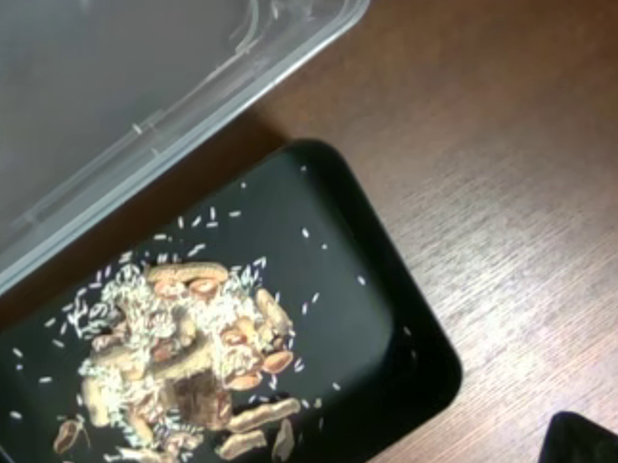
At what distance from the camera does pixel (79, 444) appear? 36.7 cm.
please estimate depth for pixel (307, 16) 34.4 cm.
Estimate how far pixel (307, 16) lies from pixel (571, 66) in the physical scene. 18.0 cm.
Which has the larger distance to the camera, pixel (16, 228) or pixel (571, 66)? Pixel (571, 66).
Find the depth of pixel (460, 123). 39.7 cm.
